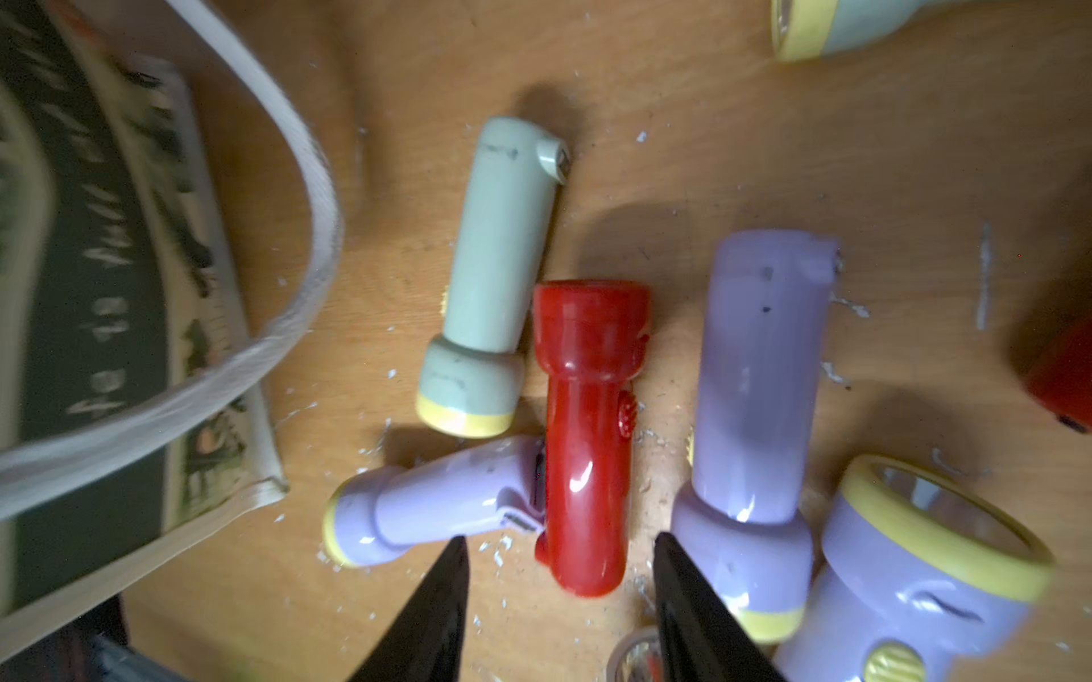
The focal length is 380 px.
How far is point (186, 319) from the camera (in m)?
0.222
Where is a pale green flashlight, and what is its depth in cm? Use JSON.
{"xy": [496, 266], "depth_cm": 15.1}
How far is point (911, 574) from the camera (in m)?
0.104
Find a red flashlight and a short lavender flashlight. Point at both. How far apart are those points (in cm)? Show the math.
Red flashlight: pixel (584, 436), depth ≈ 13.6 cm
Short lavender flashlight: pixel (437, 502), depth ≈ 16.9 cm
Offset across the image ≈ 7.1 cm
Depth offset = 16.9 - 13.6 = 3.3 cm
Straight-line distance = √(offset across the image² + depth offset²) = √(7.1² + 3.3²) = 7.8 cm
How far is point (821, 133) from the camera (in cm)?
13.2
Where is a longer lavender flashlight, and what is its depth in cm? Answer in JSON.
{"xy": [762, 378], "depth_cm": 11.6}
